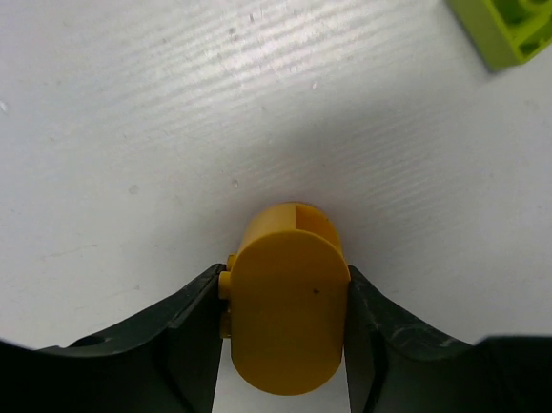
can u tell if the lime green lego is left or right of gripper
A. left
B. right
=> B
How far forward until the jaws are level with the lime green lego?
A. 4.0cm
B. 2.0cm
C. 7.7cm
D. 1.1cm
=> A
